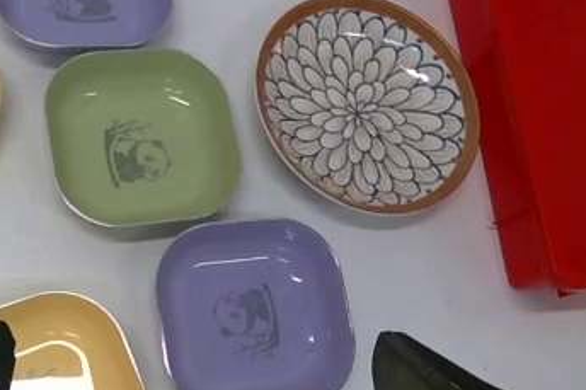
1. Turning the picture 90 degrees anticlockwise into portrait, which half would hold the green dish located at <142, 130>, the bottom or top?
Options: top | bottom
bottom
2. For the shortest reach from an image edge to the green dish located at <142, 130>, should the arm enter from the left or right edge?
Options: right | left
left
